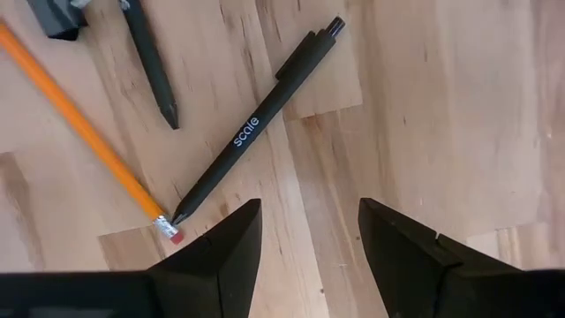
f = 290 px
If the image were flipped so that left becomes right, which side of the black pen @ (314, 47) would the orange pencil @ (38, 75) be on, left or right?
right

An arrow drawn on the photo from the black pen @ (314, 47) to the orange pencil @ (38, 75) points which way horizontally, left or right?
left

